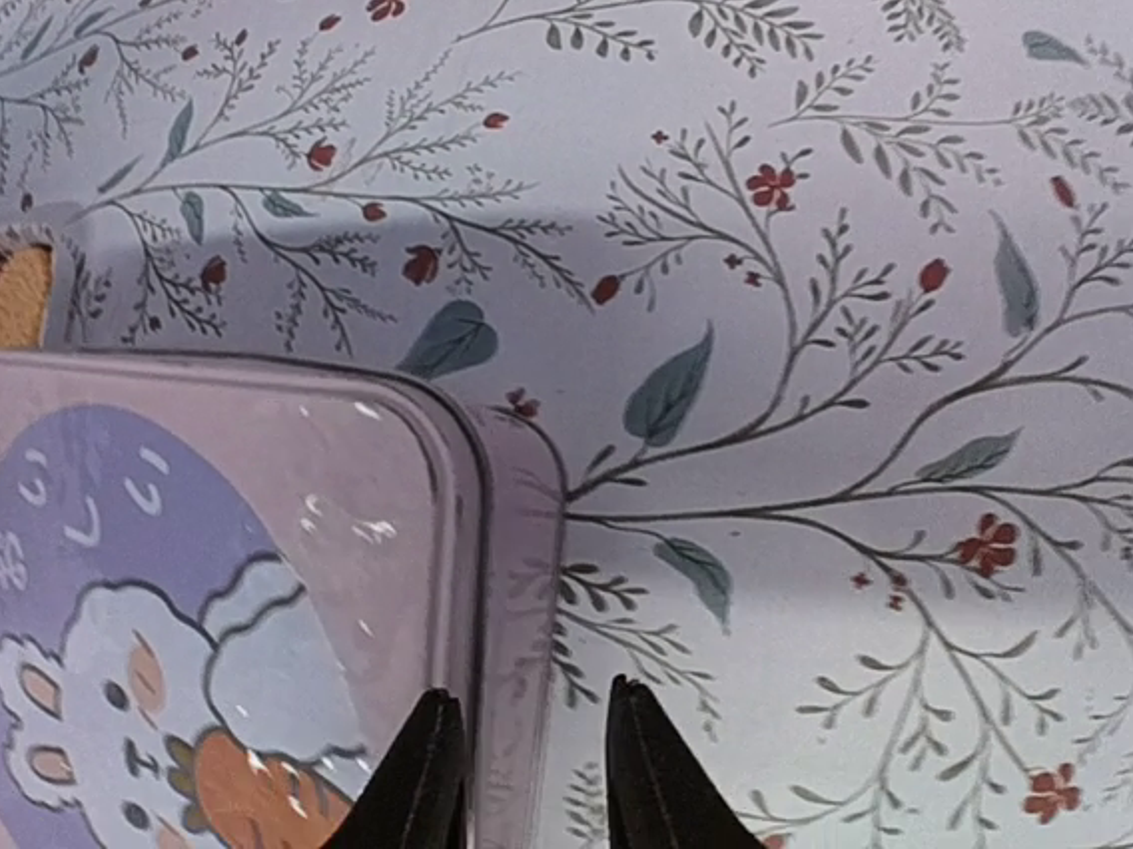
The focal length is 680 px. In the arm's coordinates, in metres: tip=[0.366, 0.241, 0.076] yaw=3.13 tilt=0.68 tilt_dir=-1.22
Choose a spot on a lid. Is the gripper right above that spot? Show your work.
Lid: pixel (210, 574)
Going straight down, the gripper lands at: (610, 628)
Offset right in the picture ≈ -0.065 m
Offset up in the picture ≈ 0.018 m
Picture right, in the arm's axes = (cos(yaw), sin(yaw)) = (cos(3.13), sin(3.13)) = (-1.000, 0.012)
Picture up, in the arm's axes = (-sin(yaw), cos(yaw)) = (-0.012, -1.000)
Move = offset right × picture right + offset up × picture up = -0.065 × (-1.000, 0.012) + 0.018 × (-0.012, -1.000) = (0.065, -0.019) m
Target = tip + move = (0.366, 0.241) + (0.065, -0.019) = (0.431, 0.222) m
Length of the move = √(0.065² + (-0.019)²) = 0.068 m
Lined up (within 0.02 m)? 0.068 ≥ 0.02, so no
